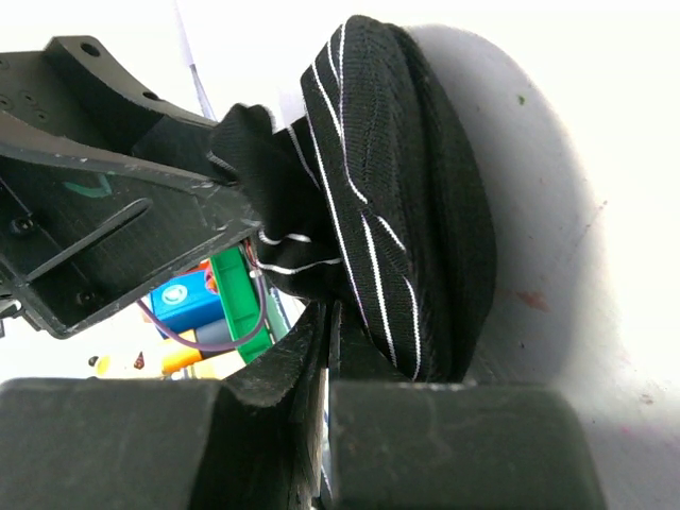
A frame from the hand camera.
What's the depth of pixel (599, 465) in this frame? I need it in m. 0.062
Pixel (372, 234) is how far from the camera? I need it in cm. 8.1
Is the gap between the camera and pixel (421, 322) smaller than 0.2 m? Yes
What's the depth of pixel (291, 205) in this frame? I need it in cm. 11.5
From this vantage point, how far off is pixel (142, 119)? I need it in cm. 17.1
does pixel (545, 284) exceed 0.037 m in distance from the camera Yes
